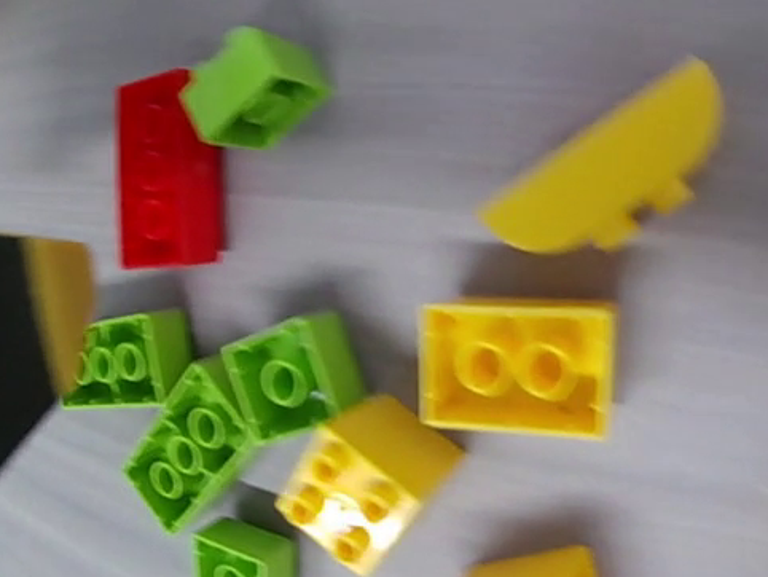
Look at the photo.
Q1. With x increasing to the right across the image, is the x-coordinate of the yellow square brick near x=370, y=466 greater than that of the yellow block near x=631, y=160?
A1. No

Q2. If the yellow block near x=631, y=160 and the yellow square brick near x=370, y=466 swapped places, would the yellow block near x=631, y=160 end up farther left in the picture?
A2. Yes

